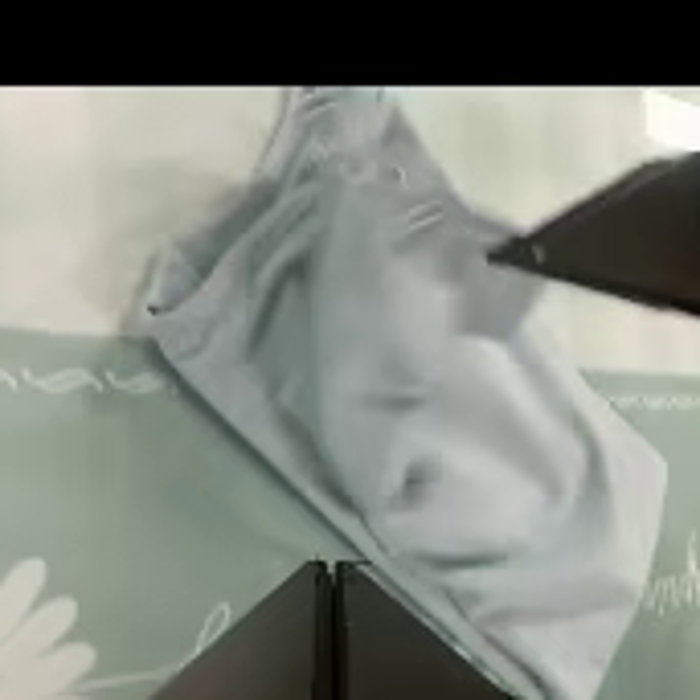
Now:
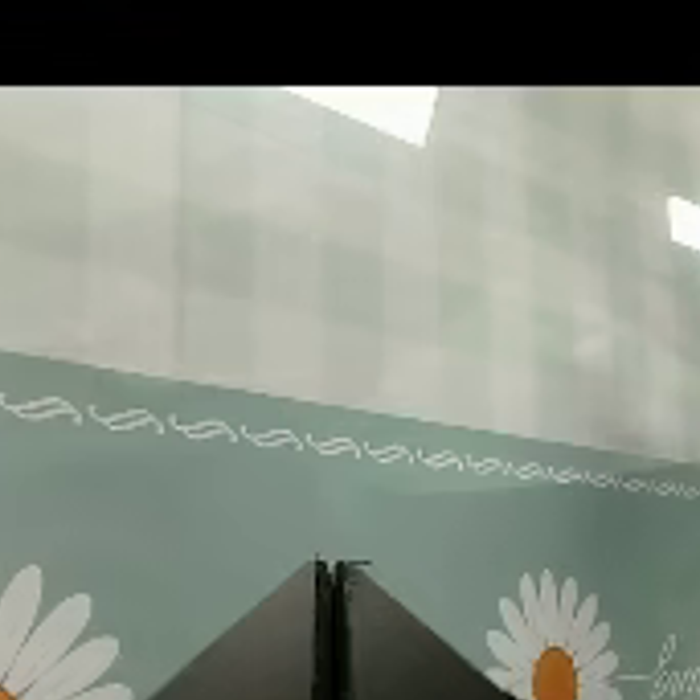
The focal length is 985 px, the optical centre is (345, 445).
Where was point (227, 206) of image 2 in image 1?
[152, 158]
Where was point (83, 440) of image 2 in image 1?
[23, 407]
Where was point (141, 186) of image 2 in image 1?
[59, 145]
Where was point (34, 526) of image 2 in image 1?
out of view
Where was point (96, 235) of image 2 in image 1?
[17, 200]
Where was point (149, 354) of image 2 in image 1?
[83, 315]
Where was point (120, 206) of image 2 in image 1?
[40, 168]
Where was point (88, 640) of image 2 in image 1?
[46, 603]
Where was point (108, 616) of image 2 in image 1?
[65, 578]
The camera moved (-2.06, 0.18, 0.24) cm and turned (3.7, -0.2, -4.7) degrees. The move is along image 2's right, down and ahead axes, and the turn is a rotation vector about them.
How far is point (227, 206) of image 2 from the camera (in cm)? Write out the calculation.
Match in image 1: (152, 158)
Lens distortion: small
Without the rotation = (152, 158) rotated by (-3.7, 0.2, 4.7) degrees = (180, 212)
Parallax in x = 180 − 227 = -47 px
Pixels from centre = 180 − 345 = -165 px
Depth = (focal length × move right − pixels from centre × move ahead) / parallax = (985 × (-2.06) − (-165) × 0.24) / (-47) = (-2029.1 − (-39.6)) / (-47) = -1989.5 / (-47) = 42.3 cm
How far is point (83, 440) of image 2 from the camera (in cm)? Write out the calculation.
Match in image 1: (23, 407)
Lens distortion: small
Without the rotation = (23, 407) rotated by (-3.7, 0.2, 4.7) degrees = (29, 445)
Parallax in x = 29 − 83 = -54 px
Pixels from centre = 29 − 345 = -316 px
Depth = (focal length × move right − pixels from centre × move ahead) / parallax = (985 × (-2.06) − (-316) × 0.24) / (-54) = (-2029.1 − (-75.84)) / (-54) = -1953.26 / (-54) = 36.2 cm
